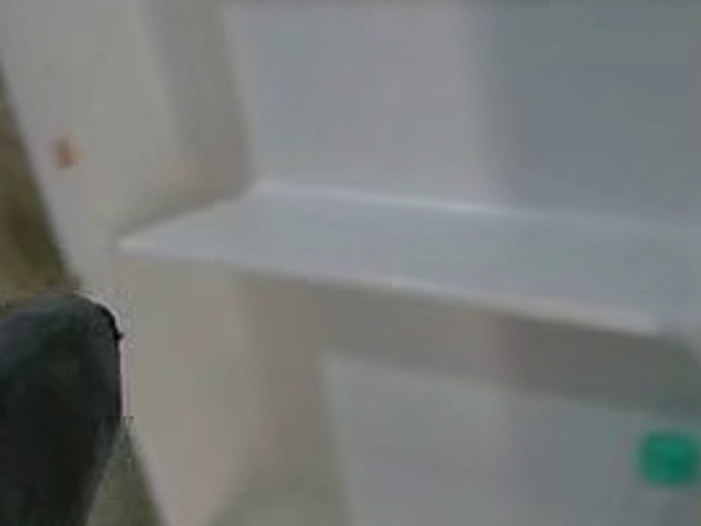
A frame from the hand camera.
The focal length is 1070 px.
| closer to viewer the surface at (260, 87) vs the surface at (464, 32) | the surface at (464, 32) |
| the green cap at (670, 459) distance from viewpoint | 502 mm |
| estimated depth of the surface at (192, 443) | 651 mm |
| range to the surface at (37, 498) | 81 mm |
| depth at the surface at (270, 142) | 558 mm |
